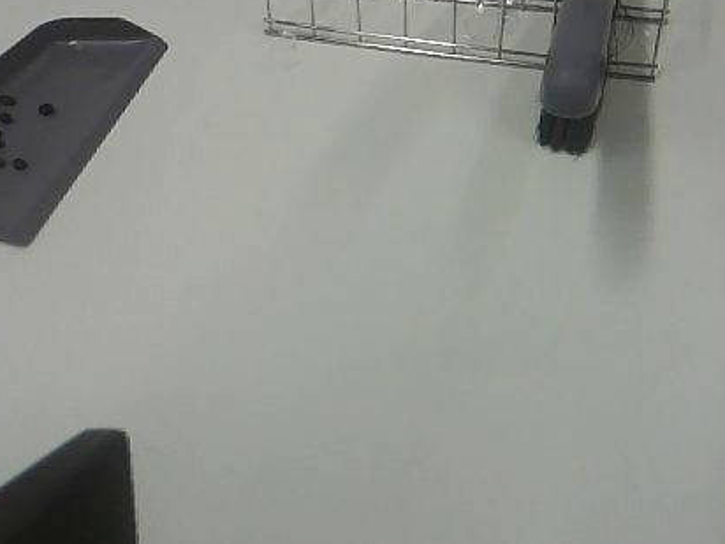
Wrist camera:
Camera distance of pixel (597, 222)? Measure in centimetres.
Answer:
Approx. 52.0 cm
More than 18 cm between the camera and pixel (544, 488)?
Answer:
Yep
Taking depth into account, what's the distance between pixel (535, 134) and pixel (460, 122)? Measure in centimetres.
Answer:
Approx. 5.2 cm
